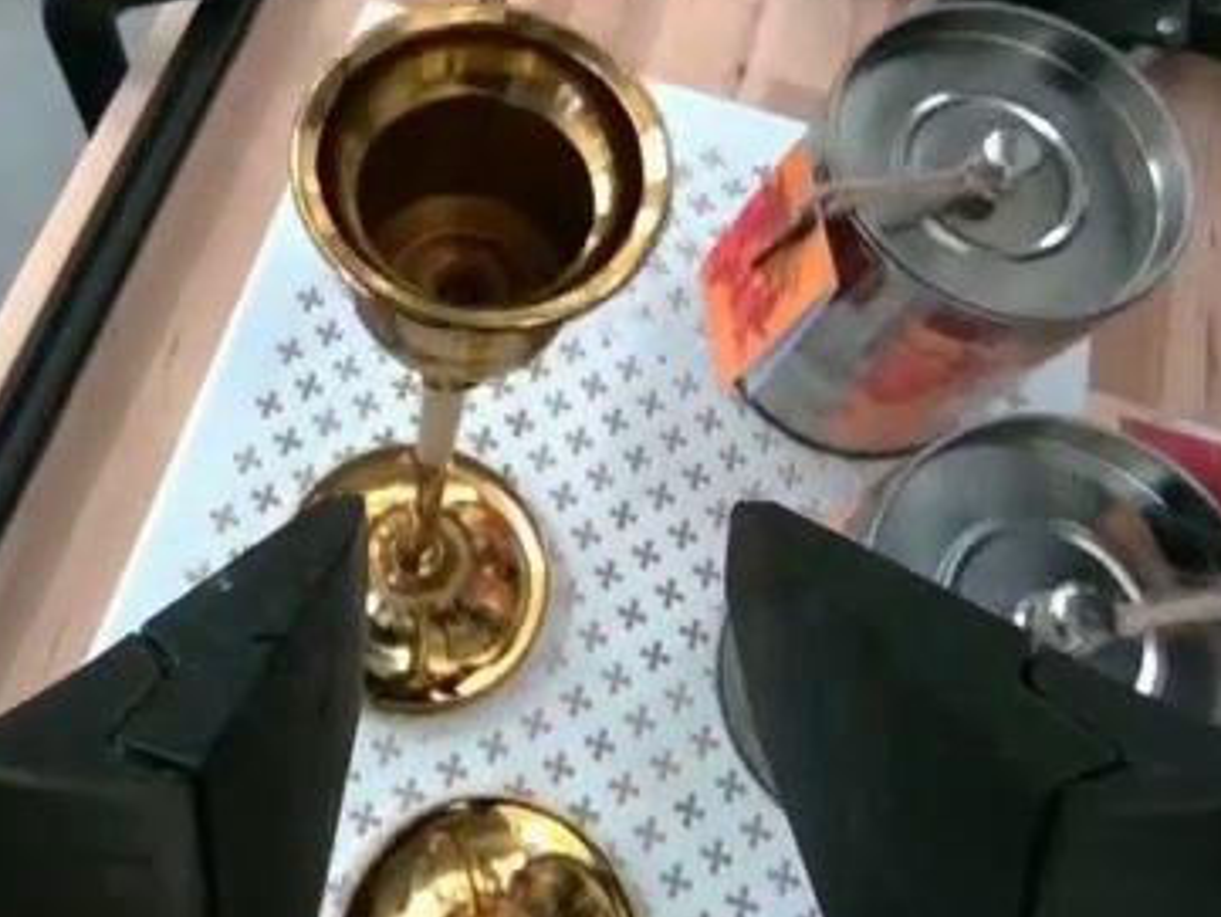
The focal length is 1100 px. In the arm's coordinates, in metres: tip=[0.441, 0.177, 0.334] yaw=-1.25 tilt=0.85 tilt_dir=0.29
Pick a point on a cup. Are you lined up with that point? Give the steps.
Cup: at (488, 895)
Going straight down, the gripper lands at: (479, 799)
Offset right in the image: about 0.002 m
Offset up in the image: about -0.021 m
Image right, in the arm's axes = (cos(yaw), sin(yaw)) = (cos(-1.25), sin(-1.25)) = (0.315, -0.949)
Image up, in the arm's axes = (-sin(yaw), cos(yaw)) = (0.949, 0.315)
Move = offset right * image right + offset up * image up = 0.002 * (0.315, -0.949) + (-0.021) * (0.949, 0.315) = (-0.019, -0.009) m
Goal = tip + move = (0.441, 0.177) + (-0.019, -0.009) = (0.422, 0.168) m
Distance to move = sqrt((-0.019)^2 + (-0.009)^2) = 0.021 m
Lined up (within 0.02 m)? 0.021 >= 0.02, so no
